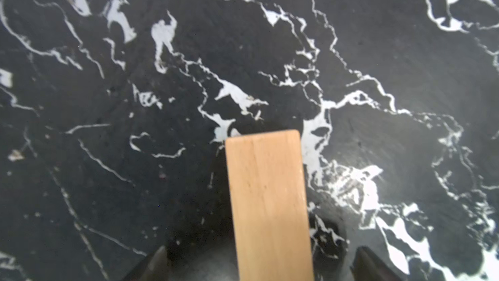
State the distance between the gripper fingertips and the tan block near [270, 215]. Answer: about 24 mm
